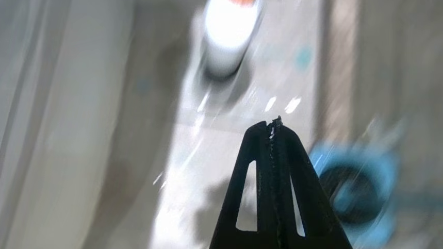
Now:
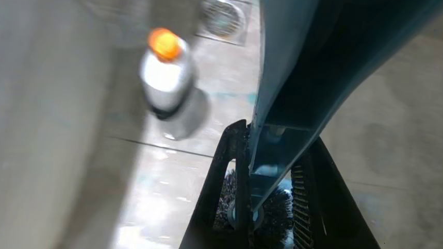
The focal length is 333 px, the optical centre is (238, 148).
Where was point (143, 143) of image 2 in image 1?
[176, 118]
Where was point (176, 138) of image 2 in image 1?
[215, 112]
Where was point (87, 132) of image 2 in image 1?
[110, 108]
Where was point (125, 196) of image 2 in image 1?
[161, 183]
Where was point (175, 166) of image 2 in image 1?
[215, 146]
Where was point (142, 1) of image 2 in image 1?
out of view
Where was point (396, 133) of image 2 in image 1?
out of view
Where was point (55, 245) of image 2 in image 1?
[84, 245]
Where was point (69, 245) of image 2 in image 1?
[101, 244]
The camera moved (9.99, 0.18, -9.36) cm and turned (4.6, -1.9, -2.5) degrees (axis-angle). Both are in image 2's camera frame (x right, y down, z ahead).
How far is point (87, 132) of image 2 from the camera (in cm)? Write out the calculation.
In image 1: (110, 108)
Lens distortion: small
Without the rotation = (110, 108) rotated by (-4.6, 1.9, 2.5) degrees = (125, 130)
Disparity in x = 125 - 87 = 38 px
Pixels from centre = 125 - 238 = -113 px
Depth = (focal length · move right - pixels from centre · move ahead) / disparity = (333 · 9.99 - (-113) · (-9.36)) / 38 = (3326.67 - 1057.68) / 38 = 2268.99 / 38 = 59.7 cm
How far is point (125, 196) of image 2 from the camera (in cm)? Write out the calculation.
In image 1: (161, 183)
Lens distortion: small
Without the rotation = (161, 183) rotated by (-4.6, 1.9, 2.5) degrees = (170, 207)
Disparity in x = 170 - 125 = 45 px
Pixels from centre = 170 - 238 = -68 px
Depth = (focal length · move right - pixels from centre · move ahead) / disparity = (333 · 9.99 - (-68) · (-9.36)) / 45 = (3326.67 - 636.48) / 45 = 2690.19 / 45 = 59.8 cm
